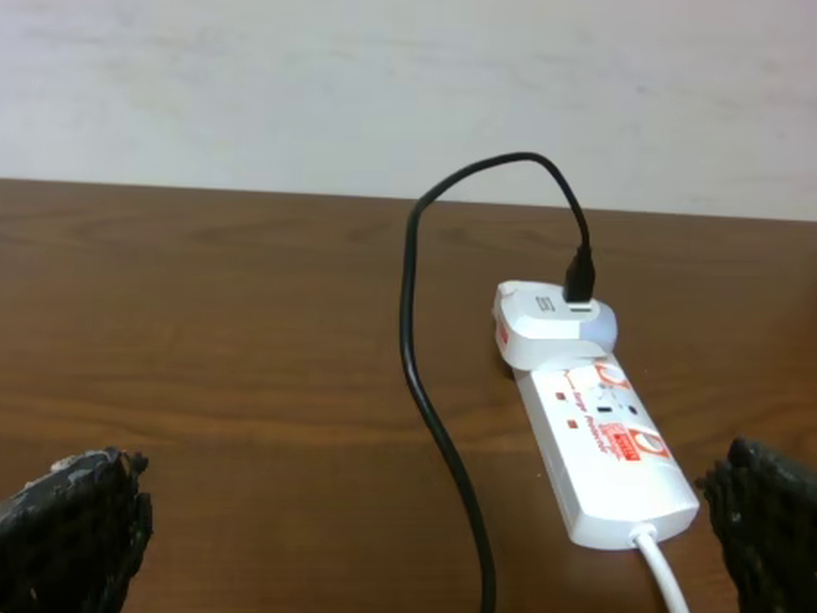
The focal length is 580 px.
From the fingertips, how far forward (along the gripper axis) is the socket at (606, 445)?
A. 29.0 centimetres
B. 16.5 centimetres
B

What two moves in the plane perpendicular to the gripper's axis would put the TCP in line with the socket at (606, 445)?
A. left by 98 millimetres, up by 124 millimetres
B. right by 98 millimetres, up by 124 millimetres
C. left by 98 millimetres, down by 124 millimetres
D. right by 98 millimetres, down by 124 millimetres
D

